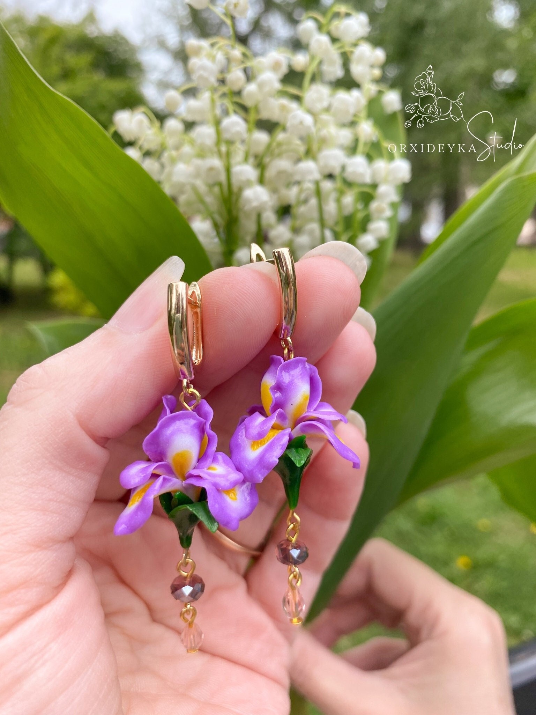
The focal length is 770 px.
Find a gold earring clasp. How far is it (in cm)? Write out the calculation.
Location: (287, 292)
Edge pixels: (275, 249), (292, 356)
Size in the image = √((292 − 275)² + (356 − 249)²) = 108 px
Actual size ≈ 1.9 cm
Distance from the camera = focal length × actual size / size in the image = 770 × 1.9 / 108 = 13.5 cm
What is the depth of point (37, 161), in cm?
14.2
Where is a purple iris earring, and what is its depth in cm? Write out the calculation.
Location: (287, 429)
Edge pixels: (284, 249), (292, 621)
Size in the image = √((292 − 284)² + (621 − 249)²) = 372 px
Actual size ≈ 6.4 cm
Distance from the camera = focal length × actual size / size in the image = 770 × 6.4 / 372 = 13.2 cm
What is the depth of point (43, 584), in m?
0.130
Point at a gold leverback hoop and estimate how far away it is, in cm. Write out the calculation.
Location: (181, 334)
Edge pixels: (181, 280), (188, 409)
Size in the image = √((188 − 181)² + (409 − 280)²) = 129 px
Actual size ≈ 2.2 cm
Distance from the camera = focal length × actual size / size in the image = 770 × 2.2 / 129 = 13.1 cm
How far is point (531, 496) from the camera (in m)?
0.187
